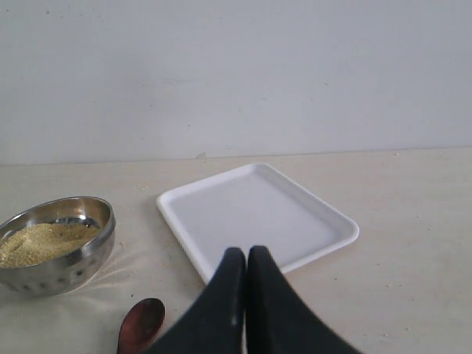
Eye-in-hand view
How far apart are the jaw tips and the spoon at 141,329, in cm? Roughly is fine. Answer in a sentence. The gap from the gripper tips to the spoon at 141,329 is around 29cm.
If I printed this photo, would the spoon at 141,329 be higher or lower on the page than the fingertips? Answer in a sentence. In the photo, the spoon at 141,329 appears lower than the fingertips.
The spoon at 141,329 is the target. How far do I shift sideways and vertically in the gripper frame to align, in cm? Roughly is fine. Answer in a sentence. Aligning the claw with the spoon at 141,329 in the gripper's frame takes 10cm left and 20cm down.
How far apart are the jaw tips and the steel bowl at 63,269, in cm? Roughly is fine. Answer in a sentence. The gap from the gripper tips to the steel bowl at 63,269 is around 34cm.
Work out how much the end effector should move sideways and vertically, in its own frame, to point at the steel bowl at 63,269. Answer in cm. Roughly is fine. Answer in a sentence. The in-plane displacement from the gripper axis to the steel bowl at 63,269 amounts to 19cm left and 16cm down.
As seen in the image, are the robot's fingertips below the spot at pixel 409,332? No.
